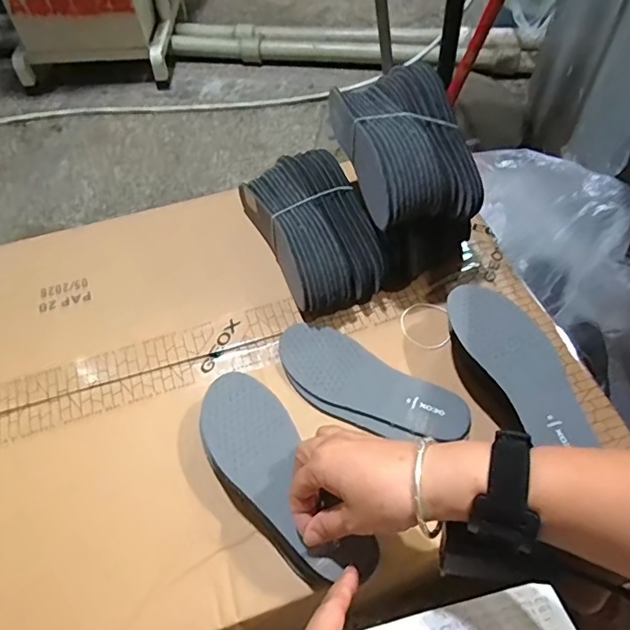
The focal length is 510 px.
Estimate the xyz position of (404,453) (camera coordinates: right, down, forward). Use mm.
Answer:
(56, 86, 320)

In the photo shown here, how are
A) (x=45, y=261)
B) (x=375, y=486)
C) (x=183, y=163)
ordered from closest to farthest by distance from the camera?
(x=375, y=486) → (x=45, y=261) → (x=183, y=163)

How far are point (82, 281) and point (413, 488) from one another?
0.452 m

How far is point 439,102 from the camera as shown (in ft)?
1.713

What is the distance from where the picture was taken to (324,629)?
308 mm

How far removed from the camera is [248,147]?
1.300 meters

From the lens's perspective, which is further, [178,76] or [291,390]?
[178,76]

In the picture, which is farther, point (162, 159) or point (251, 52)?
point (251, 52)

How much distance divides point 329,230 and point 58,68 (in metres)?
1.300

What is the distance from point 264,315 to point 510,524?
331mm

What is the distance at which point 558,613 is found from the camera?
0.399 metres

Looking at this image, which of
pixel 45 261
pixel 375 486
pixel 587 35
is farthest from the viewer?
pixel 587 35

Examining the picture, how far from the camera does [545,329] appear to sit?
52.9 cm

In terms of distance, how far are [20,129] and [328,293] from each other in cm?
128.4

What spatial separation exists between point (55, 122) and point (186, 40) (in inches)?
18.59

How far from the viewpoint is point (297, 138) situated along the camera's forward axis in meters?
1.290

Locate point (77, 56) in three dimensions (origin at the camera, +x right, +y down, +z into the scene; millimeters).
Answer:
(-645, -703, 1395)

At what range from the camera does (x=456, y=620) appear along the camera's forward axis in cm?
35.4

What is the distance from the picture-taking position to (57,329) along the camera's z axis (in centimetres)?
54.8

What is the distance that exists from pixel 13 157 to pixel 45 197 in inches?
7.99

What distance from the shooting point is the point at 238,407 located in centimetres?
44.7

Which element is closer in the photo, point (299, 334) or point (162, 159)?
point (299, 334)

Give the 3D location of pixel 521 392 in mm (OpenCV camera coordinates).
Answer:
(174, 66, 432)
